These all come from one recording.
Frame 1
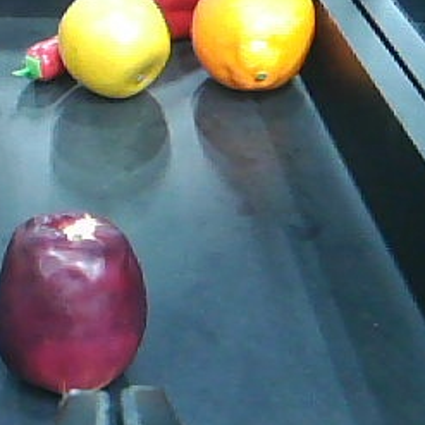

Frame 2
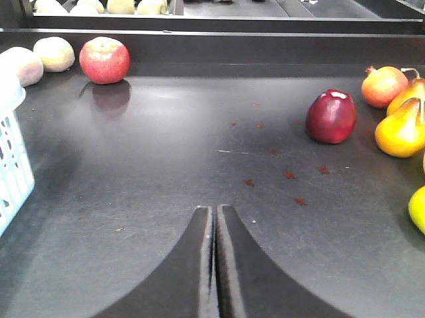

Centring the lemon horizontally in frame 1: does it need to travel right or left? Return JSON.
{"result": "right"}
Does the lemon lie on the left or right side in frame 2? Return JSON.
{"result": "right"}
